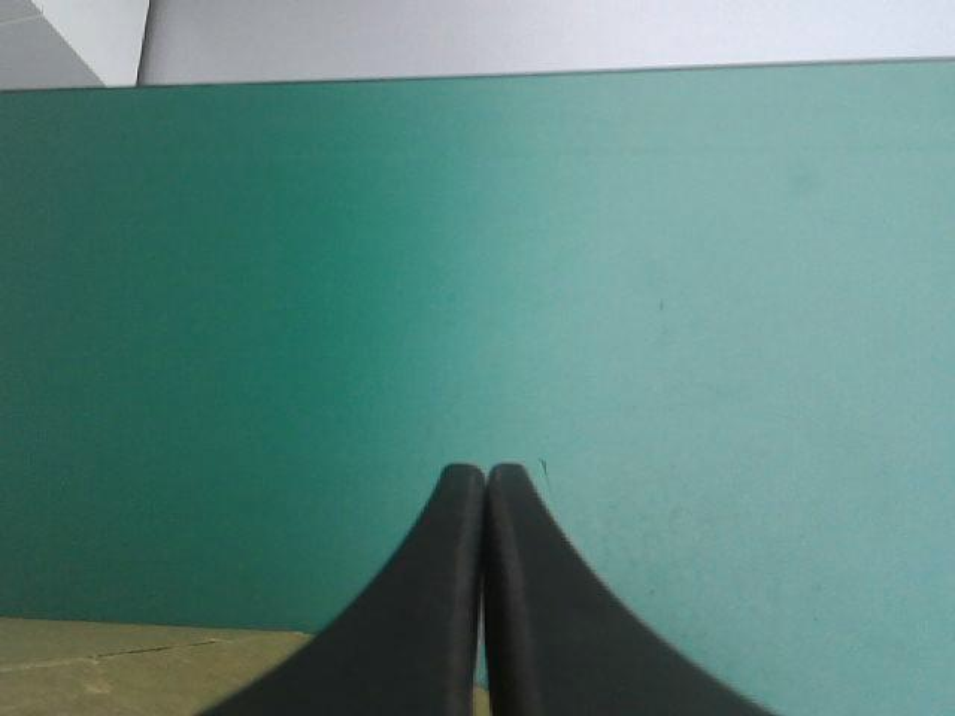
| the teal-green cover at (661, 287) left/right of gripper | Right. |
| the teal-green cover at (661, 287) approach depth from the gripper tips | 22 centimetres. |
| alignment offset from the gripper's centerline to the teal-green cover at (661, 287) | Right: 8 centimetres and down: 3 centimetres. |
